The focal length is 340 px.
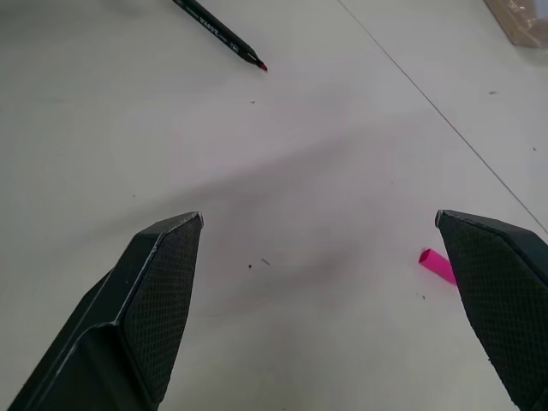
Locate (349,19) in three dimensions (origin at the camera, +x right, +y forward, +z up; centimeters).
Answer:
(8.9, 37.1, 20.6)

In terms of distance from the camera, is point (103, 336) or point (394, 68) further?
point (394, 68)

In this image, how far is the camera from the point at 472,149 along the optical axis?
328 mm

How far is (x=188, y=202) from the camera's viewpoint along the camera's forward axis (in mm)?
212

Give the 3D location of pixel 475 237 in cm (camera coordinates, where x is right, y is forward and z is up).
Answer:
(5.1, 8.3, -0.8)

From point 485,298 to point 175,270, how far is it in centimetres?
7.4

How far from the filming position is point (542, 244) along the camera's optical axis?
0.229 feet

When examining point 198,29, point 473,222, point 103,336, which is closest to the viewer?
point 103,336

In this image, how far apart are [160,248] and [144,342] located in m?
0.019

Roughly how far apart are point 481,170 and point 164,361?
1.097 feet

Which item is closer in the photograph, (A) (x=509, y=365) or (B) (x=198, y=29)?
(A) (x=509, y=365)

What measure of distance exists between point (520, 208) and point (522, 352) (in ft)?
0.967

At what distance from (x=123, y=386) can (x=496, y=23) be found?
587 millimetres

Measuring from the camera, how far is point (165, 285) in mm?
74

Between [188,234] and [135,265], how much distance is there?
0.085ft

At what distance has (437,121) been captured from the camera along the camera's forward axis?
1.092 ft

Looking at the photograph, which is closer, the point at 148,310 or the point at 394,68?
the point at 148,310

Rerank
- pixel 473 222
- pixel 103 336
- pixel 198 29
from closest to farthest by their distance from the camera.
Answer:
pixel 103 336, pixel 473 222, pixel 198 29

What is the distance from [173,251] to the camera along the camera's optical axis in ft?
0.260

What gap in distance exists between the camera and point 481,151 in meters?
0.328

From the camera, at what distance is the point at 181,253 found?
0.279 ft

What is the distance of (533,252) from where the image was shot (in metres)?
0.068

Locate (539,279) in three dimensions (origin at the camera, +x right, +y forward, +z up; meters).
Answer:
(0.051, 0.063, -0.014)
